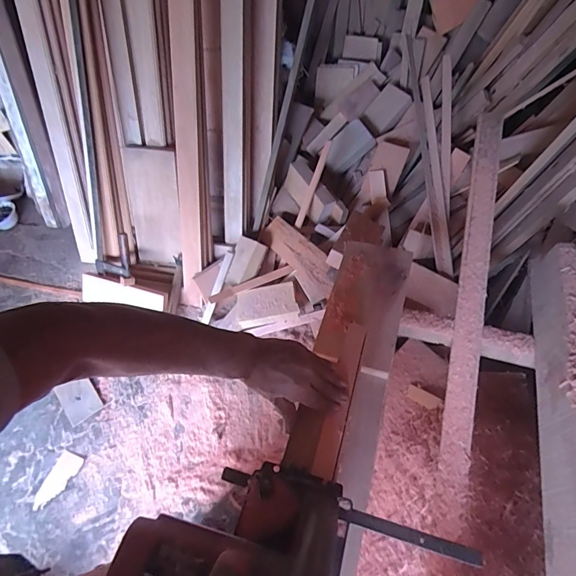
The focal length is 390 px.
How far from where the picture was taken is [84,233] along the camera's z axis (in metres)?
1.645

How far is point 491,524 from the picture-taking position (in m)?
0.882

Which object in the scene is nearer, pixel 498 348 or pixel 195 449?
pixel 498 348

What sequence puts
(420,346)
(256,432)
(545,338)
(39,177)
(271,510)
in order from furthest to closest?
1. (39,177)
2. (256,432)
3. (420,346)
4. (545,338)
5. (271,510)

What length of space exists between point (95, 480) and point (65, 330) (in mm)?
1095

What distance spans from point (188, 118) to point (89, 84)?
309 mm

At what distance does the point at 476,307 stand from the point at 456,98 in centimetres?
98.3

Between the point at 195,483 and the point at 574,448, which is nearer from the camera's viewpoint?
the point at 574,448

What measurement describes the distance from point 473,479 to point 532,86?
1168 millimetres

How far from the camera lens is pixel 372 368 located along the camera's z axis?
68.3 centimetres

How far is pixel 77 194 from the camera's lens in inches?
64.27

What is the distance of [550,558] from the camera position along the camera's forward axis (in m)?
0.602

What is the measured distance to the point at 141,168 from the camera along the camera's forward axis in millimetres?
1385

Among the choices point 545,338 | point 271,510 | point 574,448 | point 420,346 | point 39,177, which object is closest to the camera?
point 271,510

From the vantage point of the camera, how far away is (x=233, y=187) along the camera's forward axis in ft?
4.742

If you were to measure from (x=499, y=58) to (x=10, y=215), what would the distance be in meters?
2.012

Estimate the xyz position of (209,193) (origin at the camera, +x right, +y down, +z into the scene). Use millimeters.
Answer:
(-305, -368, 1516)

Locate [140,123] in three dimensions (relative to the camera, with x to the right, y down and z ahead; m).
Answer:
(-0.509, -0.567, 1.345)

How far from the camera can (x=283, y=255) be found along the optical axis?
143.8 centimetres

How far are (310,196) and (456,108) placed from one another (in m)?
0.615

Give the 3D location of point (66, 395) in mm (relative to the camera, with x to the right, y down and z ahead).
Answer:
(-745, 362, 1314)

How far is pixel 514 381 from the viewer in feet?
3.689

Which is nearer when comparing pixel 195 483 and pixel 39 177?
pixel 195 483
